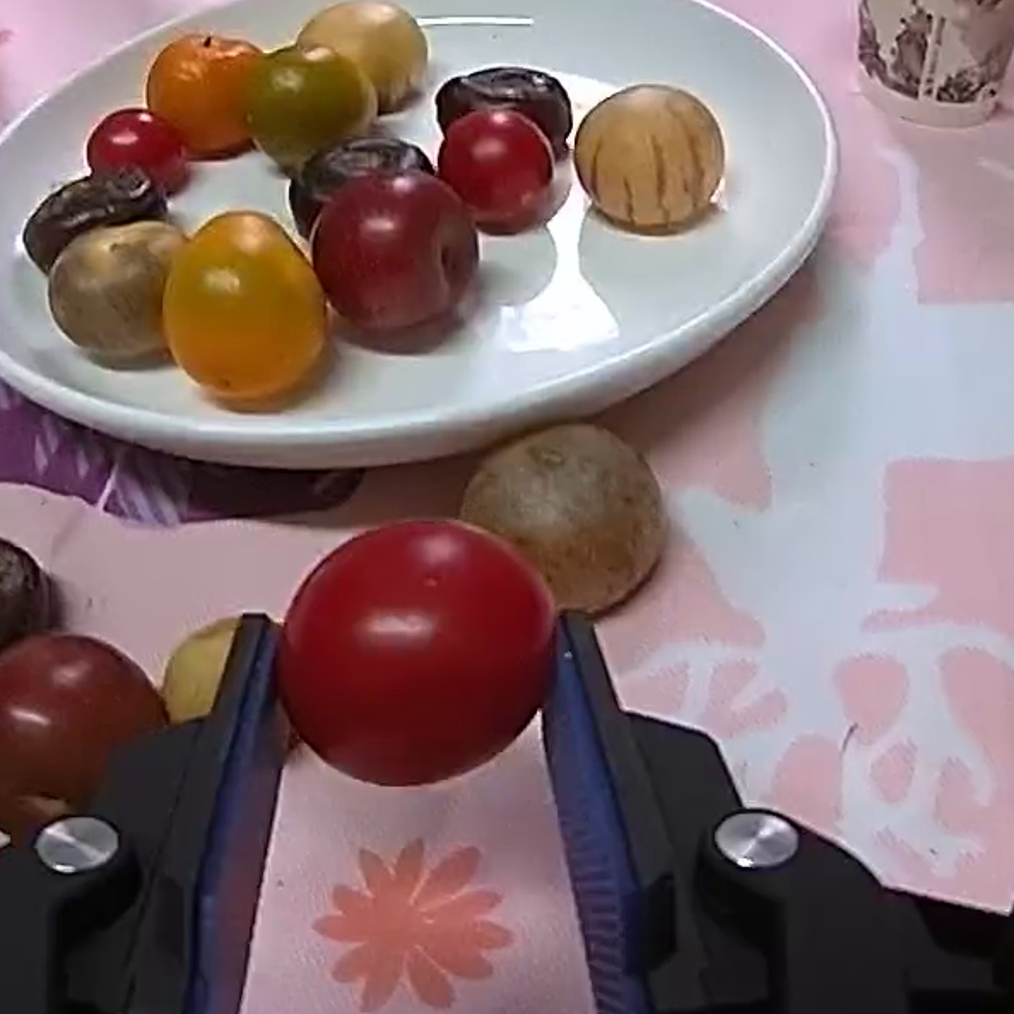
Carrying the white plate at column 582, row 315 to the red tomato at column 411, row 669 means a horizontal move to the left in the frame.
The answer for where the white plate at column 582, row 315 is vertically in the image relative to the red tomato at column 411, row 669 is up.
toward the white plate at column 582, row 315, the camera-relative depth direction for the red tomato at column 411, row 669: farther
